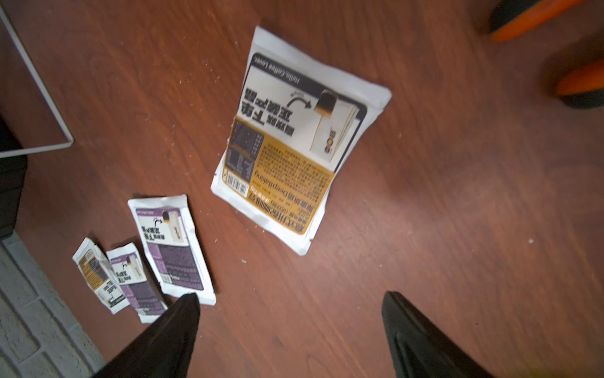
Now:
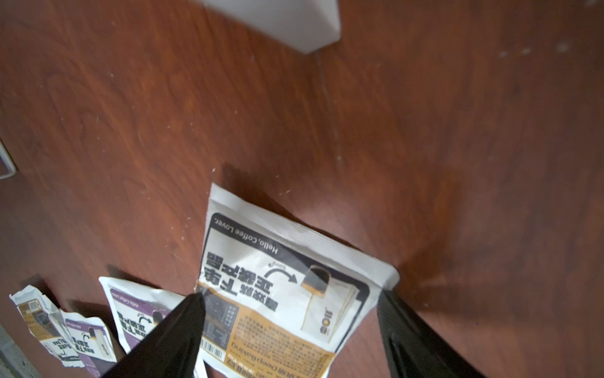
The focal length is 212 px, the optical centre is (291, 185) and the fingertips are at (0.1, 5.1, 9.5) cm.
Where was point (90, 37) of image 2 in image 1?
[109, 23]
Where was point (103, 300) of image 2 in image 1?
[133, 228]
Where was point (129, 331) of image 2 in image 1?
[150, 239]
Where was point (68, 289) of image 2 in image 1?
[111, 235]
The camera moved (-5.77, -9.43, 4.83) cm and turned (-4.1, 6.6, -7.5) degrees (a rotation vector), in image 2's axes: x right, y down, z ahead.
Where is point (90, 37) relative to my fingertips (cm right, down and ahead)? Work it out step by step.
In image 1: (109, 23)
Lens distortion: small, but non-square pixels can throw off triangulation
Depth ≈ 10.6 cm
Right of the camera ≈ -10.1 cm
Down from the camera ≈ -6.9 cm
From the fingertips = (right, down, depth) - fingertips = (-10.1, -6.9, 10.6) - (0.1, 5.1, 9.5) = (-10.2, -12.0, 1.1) cm
Between the fingers? no
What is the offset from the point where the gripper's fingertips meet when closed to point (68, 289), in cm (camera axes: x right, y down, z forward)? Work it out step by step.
In image 1: (111, 235)
Lens distortion: small
With the camera's turn undone = (111, 235) rotated by (4.1, -6.6, 7.5) degrees = (62, 196)
Shift in y = 196 - 289 = -93 px
Pixels from centre = 196 - 185 = 11 px
Depth = (focal length * move down - pixels from centre * move ahead) / shift = (212 * (-9.43) - 11 * 4.83) / (-93) = (-1999.16 - 53.13) / (-93) = -2052.29 / (-93) = 22.1 cm
Right of the camera ≈ -23.3 cm
Down from the camera ≈ 10.2 cm
From the fingertips = (right, down, depth) - fingertips = (-23.3, 10.2, 22.1) - (0.1, 5.1, 9.5) = (-23.4, 5.1, 12.6) cm
Between the fingers? no
